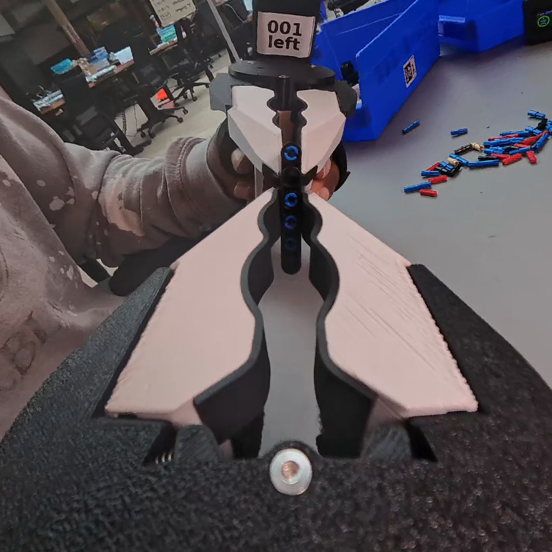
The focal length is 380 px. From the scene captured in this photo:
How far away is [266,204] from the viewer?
11.9 centimetres

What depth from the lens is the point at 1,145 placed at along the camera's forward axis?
33.4cm

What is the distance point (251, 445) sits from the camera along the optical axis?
22.6 cm

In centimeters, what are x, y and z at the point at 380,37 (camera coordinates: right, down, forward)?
(11.9, -27.3, 38.6)

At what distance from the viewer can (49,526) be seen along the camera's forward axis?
53 millimetres

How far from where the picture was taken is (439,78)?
486 millimetres

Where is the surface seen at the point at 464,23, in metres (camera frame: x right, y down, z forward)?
(0.260, -0.351, 0.460)

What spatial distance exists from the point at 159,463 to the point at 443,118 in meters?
0.453

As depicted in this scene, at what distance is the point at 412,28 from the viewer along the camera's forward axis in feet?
1.468

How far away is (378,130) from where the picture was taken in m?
0.431

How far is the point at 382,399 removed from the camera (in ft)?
0.222

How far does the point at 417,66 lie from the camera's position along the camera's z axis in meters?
0.485

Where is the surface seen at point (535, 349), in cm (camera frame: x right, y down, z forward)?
(13.3, 3.4, 19.1)
